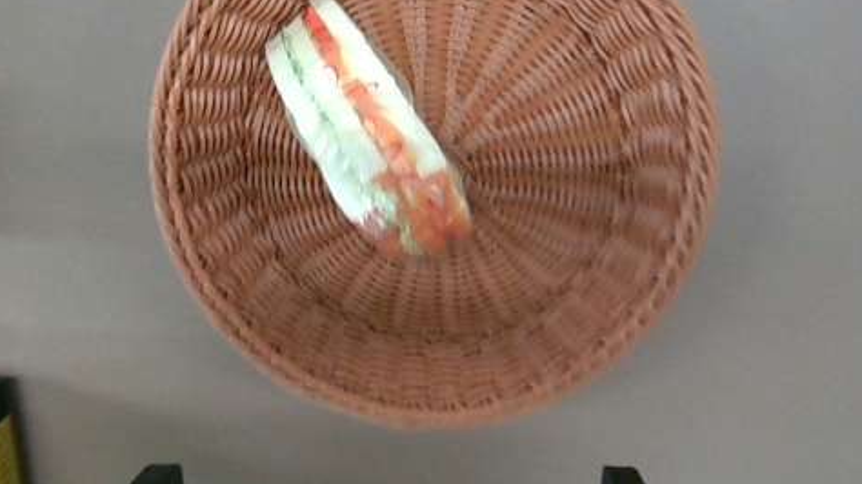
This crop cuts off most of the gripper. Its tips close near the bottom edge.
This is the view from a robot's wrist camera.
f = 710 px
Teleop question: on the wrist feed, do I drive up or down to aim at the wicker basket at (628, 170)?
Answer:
Up
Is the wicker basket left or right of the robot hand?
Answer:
Right
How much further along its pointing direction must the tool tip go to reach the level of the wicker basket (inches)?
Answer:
Approximately 9.9 inches
